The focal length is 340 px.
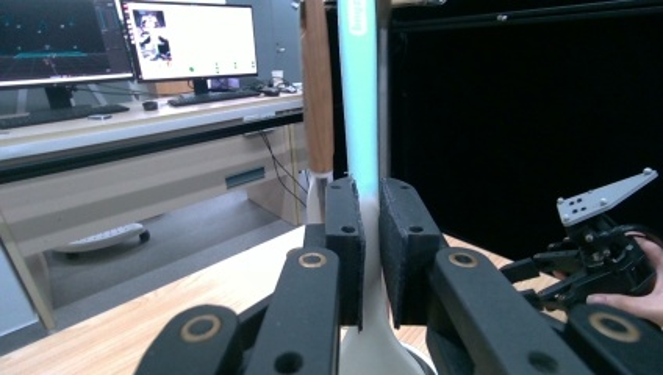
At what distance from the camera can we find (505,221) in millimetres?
1291

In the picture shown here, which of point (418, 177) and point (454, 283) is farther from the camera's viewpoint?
point (418, 177)

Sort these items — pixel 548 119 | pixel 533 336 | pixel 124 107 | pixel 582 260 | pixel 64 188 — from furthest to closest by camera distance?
pixel 124 107, pixel 64 188, pixel 548 119, pixel 582 260, pixel 533 336

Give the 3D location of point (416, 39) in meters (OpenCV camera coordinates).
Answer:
(0.342, -0.597, 1.365)

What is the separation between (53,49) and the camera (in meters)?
1.363

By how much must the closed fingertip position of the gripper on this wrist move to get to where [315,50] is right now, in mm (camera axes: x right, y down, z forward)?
(-20, -89, 89)

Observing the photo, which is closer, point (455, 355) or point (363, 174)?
point (455, 355)

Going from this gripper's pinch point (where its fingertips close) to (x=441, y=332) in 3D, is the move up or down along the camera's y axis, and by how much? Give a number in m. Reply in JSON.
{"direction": "down", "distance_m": 0.024}

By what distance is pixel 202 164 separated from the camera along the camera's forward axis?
4.945 ft

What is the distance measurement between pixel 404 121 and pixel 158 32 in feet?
3.921

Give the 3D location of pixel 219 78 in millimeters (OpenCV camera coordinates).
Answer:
(-598, -580, 1804)

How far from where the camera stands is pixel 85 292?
1.466 meters

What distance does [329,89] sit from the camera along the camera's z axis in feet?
0.696

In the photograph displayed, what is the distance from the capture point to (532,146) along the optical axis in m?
1.133

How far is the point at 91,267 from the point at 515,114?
1959mm

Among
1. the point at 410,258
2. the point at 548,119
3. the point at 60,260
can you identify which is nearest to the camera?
the point at 410,258

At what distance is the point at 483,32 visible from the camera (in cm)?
115.2

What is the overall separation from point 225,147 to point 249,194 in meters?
0.731

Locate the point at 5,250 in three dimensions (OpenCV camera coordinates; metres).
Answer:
(-1.090, 0.211, 1.126)

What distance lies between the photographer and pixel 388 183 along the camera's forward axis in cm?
10.6

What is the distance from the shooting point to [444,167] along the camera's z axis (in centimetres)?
144.3

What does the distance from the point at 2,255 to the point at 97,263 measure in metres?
0.565

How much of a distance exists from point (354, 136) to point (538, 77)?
1.199m

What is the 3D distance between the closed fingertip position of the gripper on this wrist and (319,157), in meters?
0.117

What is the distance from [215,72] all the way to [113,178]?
761 mm

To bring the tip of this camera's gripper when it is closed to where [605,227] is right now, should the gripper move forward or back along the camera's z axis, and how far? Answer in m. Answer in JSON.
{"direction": "forward", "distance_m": 0.202}

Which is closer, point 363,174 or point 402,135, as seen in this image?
point 363,174
